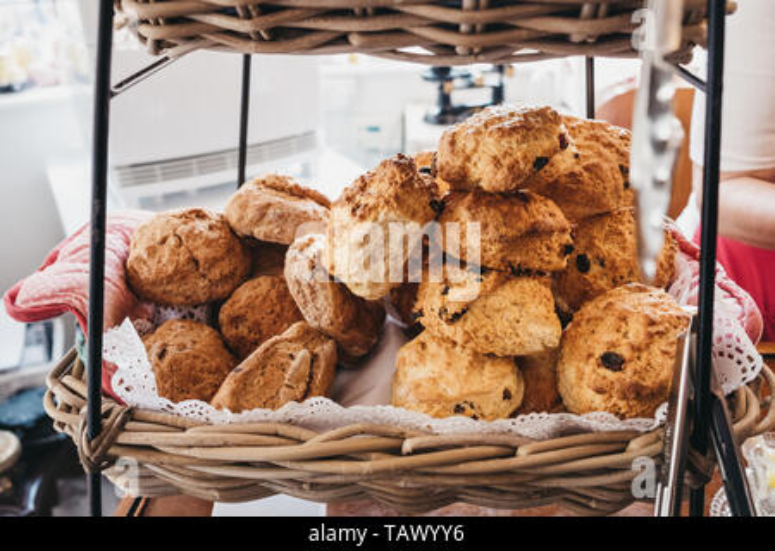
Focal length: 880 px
<question>Check the length of the golden brown scone seen at (379, 226).
A: 4.7 cm B: 7.9 cm C: 2.7 cm D: 1.6 cm</question>
<answer>B</answer>
<question>need width of the fruit scone seen at (620, 352)
A: 4.0 cm B: 8.1 cm</question>
<answer>B</answer>
<question>Quick one: depth of the fruit scone seen at (620, 352)?
A: 85.9 cm B: 26.5 cm C: 47.7 cm</question>
<answer>C</answer>
<question>Say how far the fruit scone seen at (620, 352) is from the golden brown scone seen at (379, 226).
A: 14.7 cm B: 7.0 cm</question>
<answer>A</answer>
